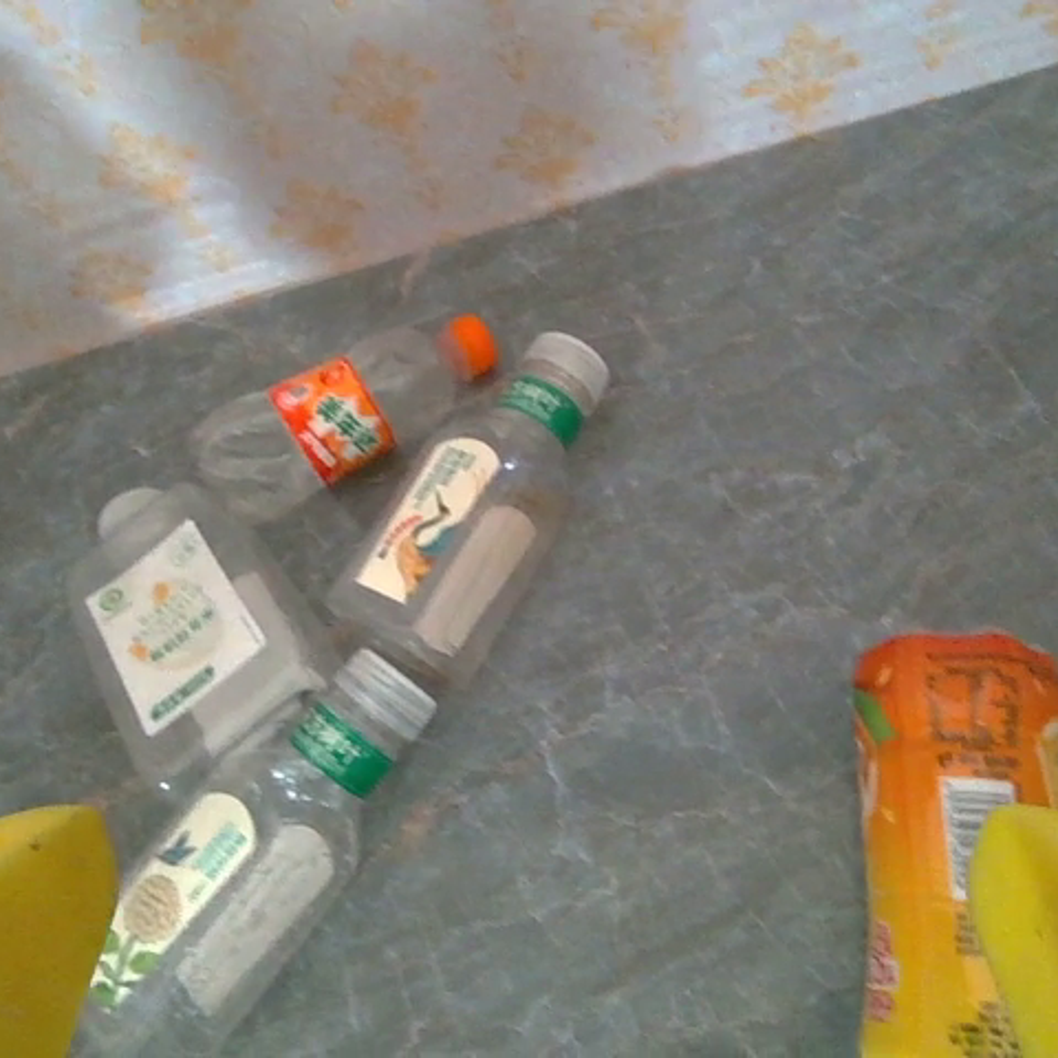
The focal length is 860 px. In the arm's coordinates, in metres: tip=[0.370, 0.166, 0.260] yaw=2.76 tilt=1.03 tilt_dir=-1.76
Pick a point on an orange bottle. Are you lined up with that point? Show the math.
Orange bottle: pixel (953, 816)
Spot straight below the gripper: (752, 983)
Gap right in the image: about 0.068 m
Gap up in the image: about 0.038 m
Image right, in the arm's axes = (cos(yaw), sin(yaw)) = (cos(2.76), sin(2.76)) = (-0.928, 0.372)
Image up, in the arm's axes = (-sin(yaw), cos(yaw)) = (-0.372, -0.928)
Move = gap right * image right + gap up * image up = 0.068 * (-0.928, 0.372) + 0.038 * (-0.372, -0.928) = (-0.077, -0.010) m
New position = tip + move = (0.370, 0.166) + (-0.077, -0.010) = (0.293, 0.156) m
Length of the move = sqrt((-0.077)^2 + (-0.010)^2) = 0.078 m
Lined up (within 0.02 m)? 0.078 >= 0.02, so no
